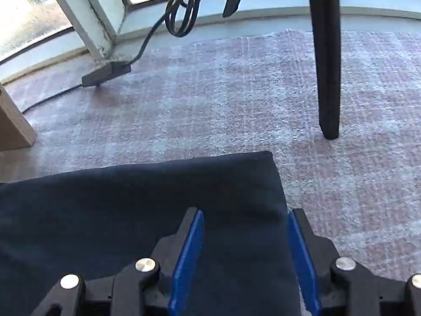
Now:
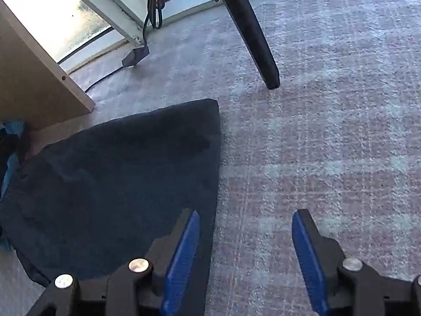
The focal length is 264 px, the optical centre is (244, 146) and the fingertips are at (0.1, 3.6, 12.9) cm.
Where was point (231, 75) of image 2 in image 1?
[269, 116]
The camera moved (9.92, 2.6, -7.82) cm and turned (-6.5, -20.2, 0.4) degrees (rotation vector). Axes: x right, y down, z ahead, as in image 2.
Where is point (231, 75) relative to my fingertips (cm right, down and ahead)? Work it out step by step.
Match in image 1: (269, 116)
Lens distortion: small
Without the rotation = (269, 116) rotated by (6.5, 20.2, -0.4) degrees = (372, 79)
Disparity in x = 372 - 231 = 141 px
Pixels from centre = 372 - 244 = 128 px
Depth = (focal length · move right - pixels from centre · move ahead) / disparity = (264 · 9.92 - 128 · (-7.82)) / 141 = (2618.88 - (-1000.96)) / 141 = 3619.84 / 141 = 25.7 cm
Right of the camera ≈ -1.3 cm
Down from the camera ≈ -7.1 cm
From the fingertips = (right, down, depth) - fingertips = (-1.3, -7.1, 25.7) - (0.1, 3.6, 12.9) = (-1.4, -10.7, 12.8) cm
Between the fingers? no
